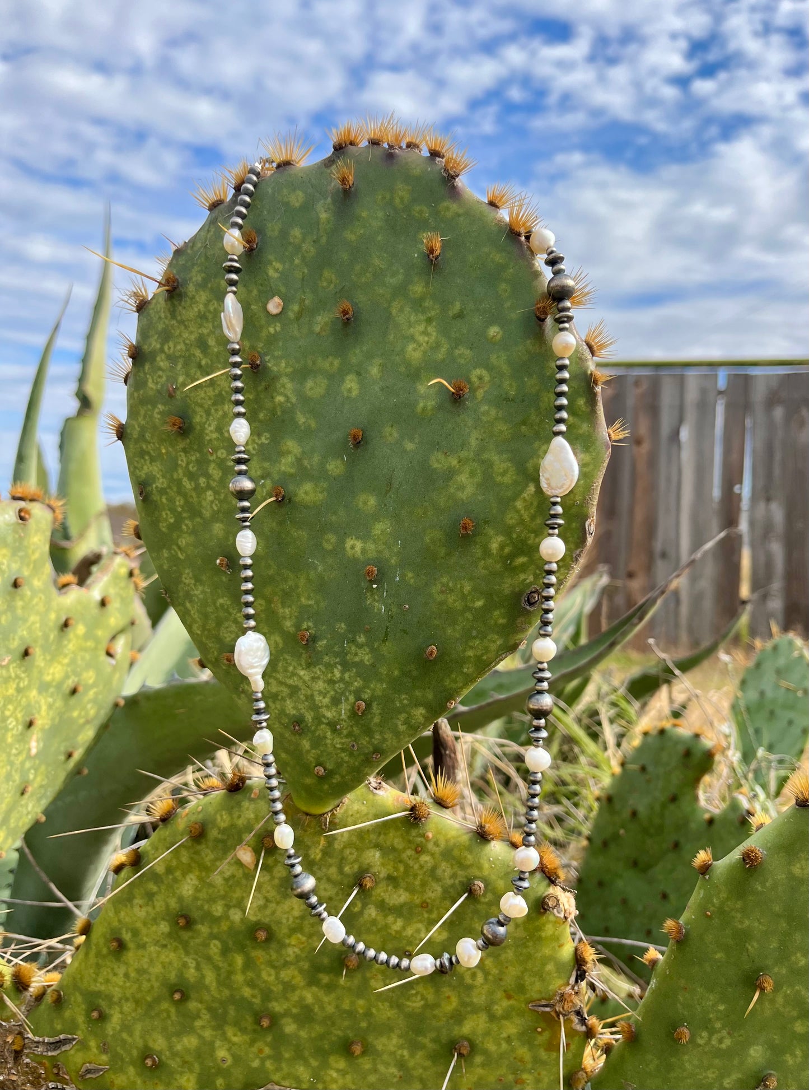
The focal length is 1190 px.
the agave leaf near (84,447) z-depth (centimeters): 93
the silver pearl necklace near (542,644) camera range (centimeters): 38
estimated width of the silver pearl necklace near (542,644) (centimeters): 10
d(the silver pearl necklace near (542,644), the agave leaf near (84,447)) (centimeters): 63
